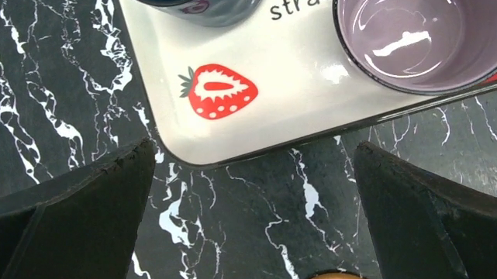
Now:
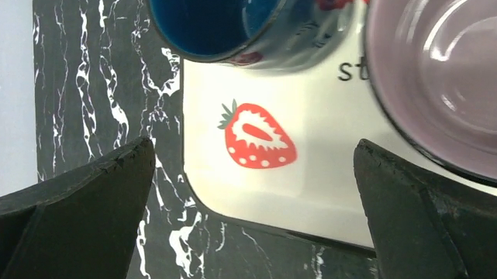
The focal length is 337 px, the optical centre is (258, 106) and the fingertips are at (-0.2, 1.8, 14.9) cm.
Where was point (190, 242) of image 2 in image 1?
[182, 214]
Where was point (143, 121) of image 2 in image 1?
[97, 125]
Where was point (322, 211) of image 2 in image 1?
[292, 120]
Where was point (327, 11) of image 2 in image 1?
out of view
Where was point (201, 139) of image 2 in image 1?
[169, 112]
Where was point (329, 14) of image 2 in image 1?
out of view
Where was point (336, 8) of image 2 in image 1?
out of view
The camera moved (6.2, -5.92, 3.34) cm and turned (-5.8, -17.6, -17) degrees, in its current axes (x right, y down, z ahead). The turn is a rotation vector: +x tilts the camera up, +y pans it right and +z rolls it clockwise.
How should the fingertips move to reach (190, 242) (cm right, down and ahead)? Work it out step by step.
Match in image 1: (182, 214)
Lens distortion: small
Corrected for the turn = (182, 214) rotated by (5.8, 17.6, 17) degrees = (264, 164)
Shift in y = 164 - 242 = -78 px
Pixels from centre = 164 - 106 = 58 px
Depth = (focal length * move down - pixels from centre * move ahead) / shift = (337 * (-5.92) - 58 * 3.34) / (-78) = (-1995.04 - 193.72) / (-78) = -2188.76 / (-78) = 28.1 cm
Right of the camera = (x - centre x) * depth / focal length = (190 - 258) * 28.1 / 337 = -5.7 cm
Down from the camera = (y - centre y) * depth / focal length = (242 - 106) * 28.1 / 337 = 11.3 cm
Offset = (right, down, depth) - fingertips = (-5.7, 11.3, 28.1) - (-0.2, 1.8, 14.9) = (-5.5, 9.5, 13.2) cm
Would the fingertips close on that exact spot? no
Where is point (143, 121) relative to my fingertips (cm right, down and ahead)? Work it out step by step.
Match in image 1: (97, 125)
Lens distortion: small
Corrected for the turn = (97, 125) rotated by (5.8, 17.6, 17) degrees = (215, 62)
Shift in x = 215 - 143 = 72 px
Pixels from centre = 215 - 258 = -43 px
Depth = (focal length * move right - pixels from centre * move ahead) / shift = (337 * 6.2 - (-43) * 3.34) / 72 = (2089.4 - (-143.62)) / 72 = 2233.02 / 72 = 31.0 cm
Right of the camera = (x - centre x) * depth / focal length = (143 - 258) * 31.0 / 337 = -10.6 cm
Down from the camera = (y - centre y) * depth / focal length = (121 - 106) * 31.0 / 337 = 1.4 cm
Offset = (right, down, depth) - fingertips = (-10.6, 1.4, 31.0) - (-0.2, 1.8, 14.9) = (-10.4, -0.4, 16.1) cm
Would the fingertips close on that exact spot? no
